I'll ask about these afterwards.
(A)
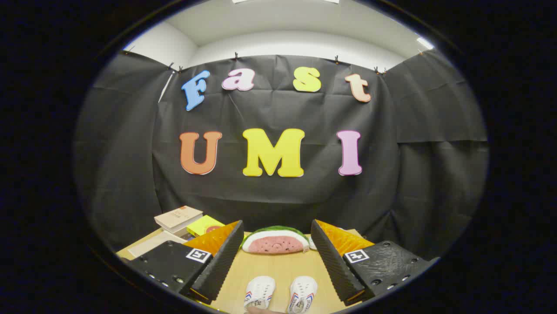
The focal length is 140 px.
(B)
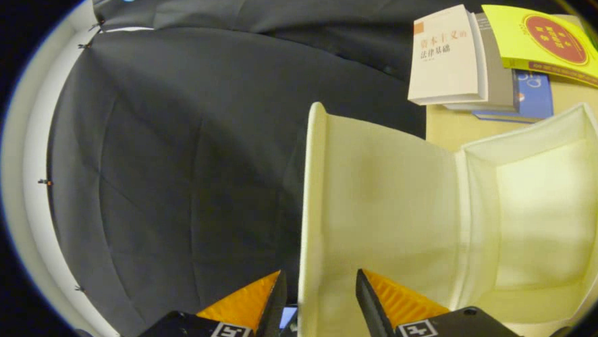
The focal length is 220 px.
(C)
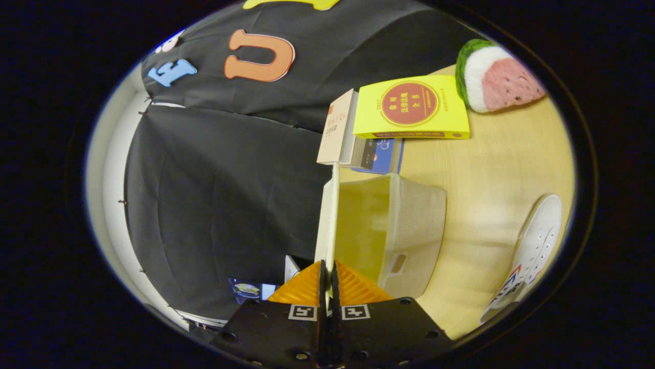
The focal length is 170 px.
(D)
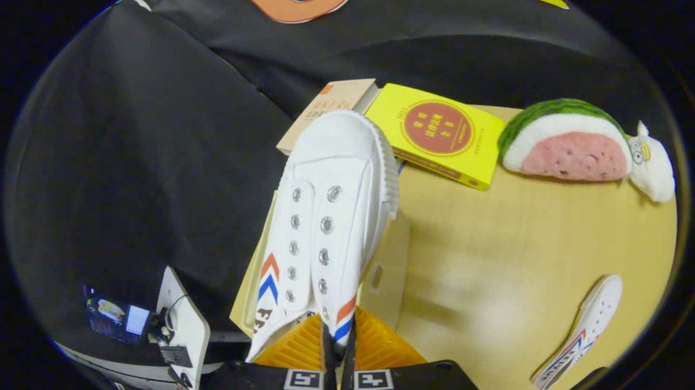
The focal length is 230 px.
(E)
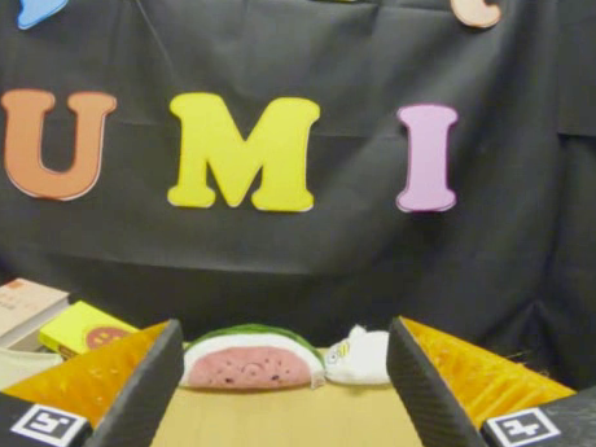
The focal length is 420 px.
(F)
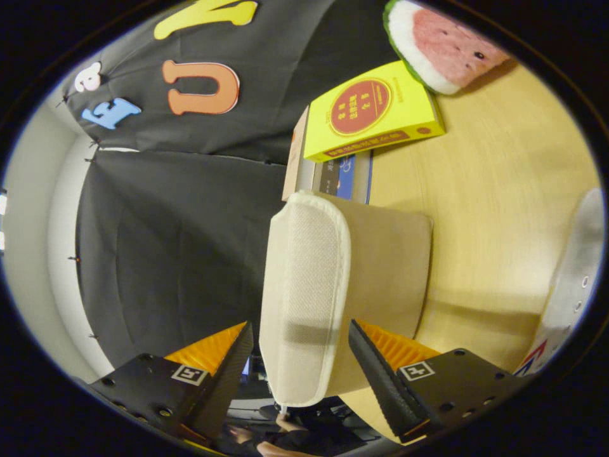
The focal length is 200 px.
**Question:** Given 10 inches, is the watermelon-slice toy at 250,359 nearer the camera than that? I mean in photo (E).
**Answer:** Nope

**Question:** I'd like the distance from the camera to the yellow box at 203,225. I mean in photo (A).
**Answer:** 20.0 inches

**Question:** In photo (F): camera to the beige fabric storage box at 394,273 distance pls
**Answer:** 6.8 inches

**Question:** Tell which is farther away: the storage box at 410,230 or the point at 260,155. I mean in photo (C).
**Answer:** The point at 260,155

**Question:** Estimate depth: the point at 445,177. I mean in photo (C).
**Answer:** 10.6 inches

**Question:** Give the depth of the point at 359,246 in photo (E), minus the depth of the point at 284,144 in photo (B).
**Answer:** 13.2 inches

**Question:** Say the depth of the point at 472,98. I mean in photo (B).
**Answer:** 9.9 inches

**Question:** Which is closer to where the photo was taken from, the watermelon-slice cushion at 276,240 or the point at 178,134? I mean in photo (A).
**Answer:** The watermelon-slice cushion at 276,240

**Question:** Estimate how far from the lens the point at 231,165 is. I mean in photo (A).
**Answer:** 30.8 inches

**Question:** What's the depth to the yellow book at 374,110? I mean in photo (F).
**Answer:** 9.5 inches

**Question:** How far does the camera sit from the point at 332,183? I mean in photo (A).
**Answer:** 31.1 inches

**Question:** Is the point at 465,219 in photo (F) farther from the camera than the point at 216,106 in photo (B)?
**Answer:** Nope

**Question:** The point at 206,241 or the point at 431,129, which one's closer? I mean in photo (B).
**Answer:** The point at 431,129

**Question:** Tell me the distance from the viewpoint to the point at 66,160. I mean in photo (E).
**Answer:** 36.2 inches

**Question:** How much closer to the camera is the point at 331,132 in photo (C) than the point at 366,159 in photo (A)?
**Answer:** 11.9 inches

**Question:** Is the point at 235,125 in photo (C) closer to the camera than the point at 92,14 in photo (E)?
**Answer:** Yep

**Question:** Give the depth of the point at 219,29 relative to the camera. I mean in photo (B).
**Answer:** 23.1 inches

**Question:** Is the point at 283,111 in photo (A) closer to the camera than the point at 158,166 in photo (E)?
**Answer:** Yep

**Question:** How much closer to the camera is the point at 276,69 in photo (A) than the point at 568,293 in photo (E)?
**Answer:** 9.5 inches

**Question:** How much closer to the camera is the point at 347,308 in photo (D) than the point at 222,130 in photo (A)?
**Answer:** 27.2 inches

